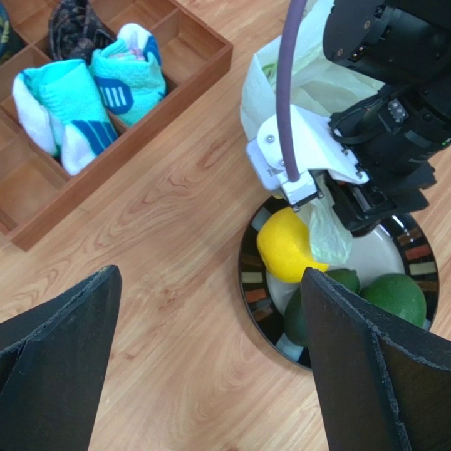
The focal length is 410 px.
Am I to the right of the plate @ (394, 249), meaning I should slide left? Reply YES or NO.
NO

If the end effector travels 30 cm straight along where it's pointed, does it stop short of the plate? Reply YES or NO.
NO

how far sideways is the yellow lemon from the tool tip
About 6.9 cm right, I think.

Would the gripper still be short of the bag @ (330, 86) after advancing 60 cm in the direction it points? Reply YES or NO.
NO

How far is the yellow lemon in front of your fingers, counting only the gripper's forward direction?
Roughly 17.0 cm.

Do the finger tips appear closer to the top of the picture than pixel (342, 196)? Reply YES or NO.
NO.

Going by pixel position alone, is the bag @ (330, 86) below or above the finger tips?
In the image, the bag @ (330, 86) is above the finger tips.

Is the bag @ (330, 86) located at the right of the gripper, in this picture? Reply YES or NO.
YES

